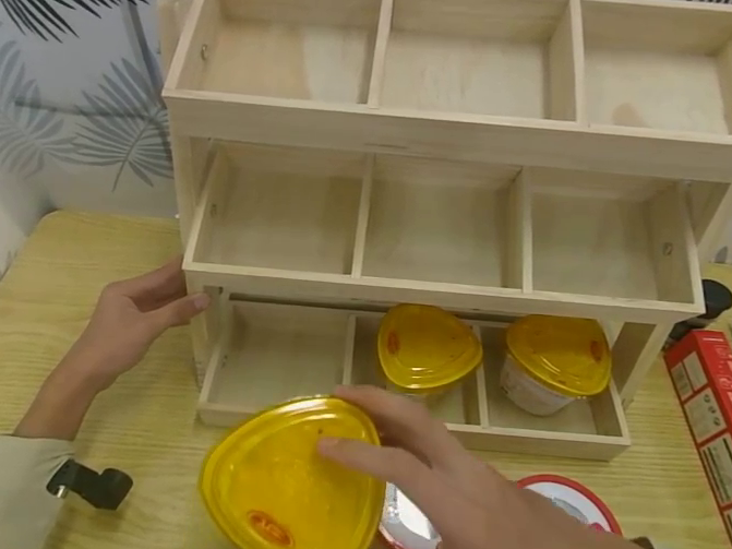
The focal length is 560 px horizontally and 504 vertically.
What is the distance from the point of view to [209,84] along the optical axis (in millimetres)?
400

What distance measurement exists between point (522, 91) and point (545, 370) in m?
0.27

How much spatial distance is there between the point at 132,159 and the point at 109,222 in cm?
13.6

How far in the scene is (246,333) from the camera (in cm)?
63.7

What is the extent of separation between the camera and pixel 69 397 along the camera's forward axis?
1.456 ft

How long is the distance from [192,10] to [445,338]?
35.0 centimetres

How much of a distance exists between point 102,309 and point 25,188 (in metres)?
0.31

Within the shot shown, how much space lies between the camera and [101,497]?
0.46 m

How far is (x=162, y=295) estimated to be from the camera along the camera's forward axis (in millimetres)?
512

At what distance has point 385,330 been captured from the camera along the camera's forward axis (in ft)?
1.71

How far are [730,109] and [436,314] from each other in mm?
286

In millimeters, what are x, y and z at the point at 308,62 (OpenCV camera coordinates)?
(-43, -177, 411)

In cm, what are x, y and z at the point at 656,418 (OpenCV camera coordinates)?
(29.3, 15.9, 58.7)

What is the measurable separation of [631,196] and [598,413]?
0.24 meters

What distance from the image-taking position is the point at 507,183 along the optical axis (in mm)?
495

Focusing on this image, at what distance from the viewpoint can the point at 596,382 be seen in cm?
50.0

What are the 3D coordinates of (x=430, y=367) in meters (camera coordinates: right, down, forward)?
(0.057, 0.089, 0.501)

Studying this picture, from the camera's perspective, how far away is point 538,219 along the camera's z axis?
48.8 cm
